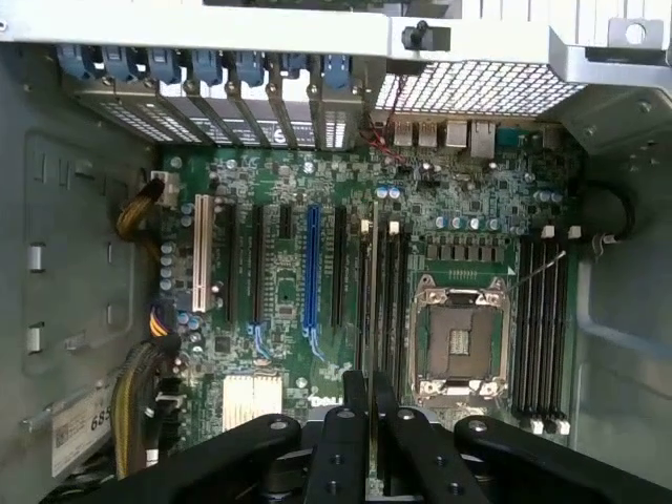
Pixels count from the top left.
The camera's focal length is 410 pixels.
| depth of the point at (207, 66) | 0.189m. |
| the point at (447, 482) z distance from camera | 0.076m. |
| the point at (572, 477) depth | 0.080m. |
| range to the point at (24, 234) | 0.184m. |
| the point at (209, 365) vs the point at (415, 59) farther | The point at (209, 365). |
